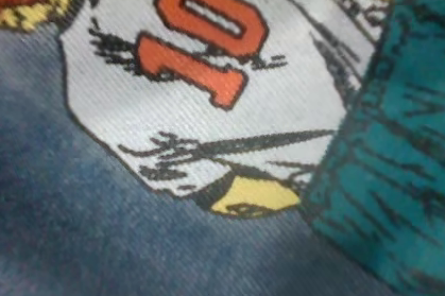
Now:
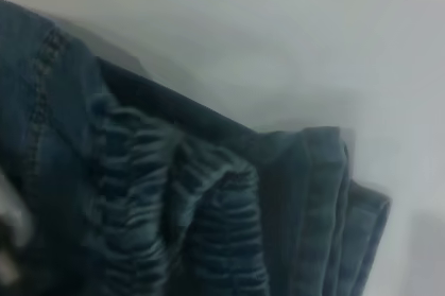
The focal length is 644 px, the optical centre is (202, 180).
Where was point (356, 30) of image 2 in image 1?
out of view
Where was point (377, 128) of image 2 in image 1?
out of view
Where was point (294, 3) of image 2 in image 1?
out of view
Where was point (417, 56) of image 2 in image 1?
out of view
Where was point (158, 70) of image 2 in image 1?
out of view
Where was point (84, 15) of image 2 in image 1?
out of view
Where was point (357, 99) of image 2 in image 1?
out of view
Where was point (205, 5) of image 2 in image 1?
out of view
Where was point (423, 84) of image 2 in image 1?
out of view
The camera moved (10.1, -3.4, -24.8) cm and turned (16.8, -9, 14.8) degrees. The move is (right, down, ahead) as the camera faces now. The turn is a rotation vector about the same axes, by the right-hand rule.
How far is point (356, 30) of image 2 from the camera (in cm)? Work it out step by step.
Match in image 1: out of view, so can't triangulate
Depth by eye ≈ 35.2 cm
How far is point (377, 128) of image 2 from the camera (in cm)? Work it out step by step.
Match in image 1: out of view, so can't triangulate
Depth by eye ≈ 34.6 cm
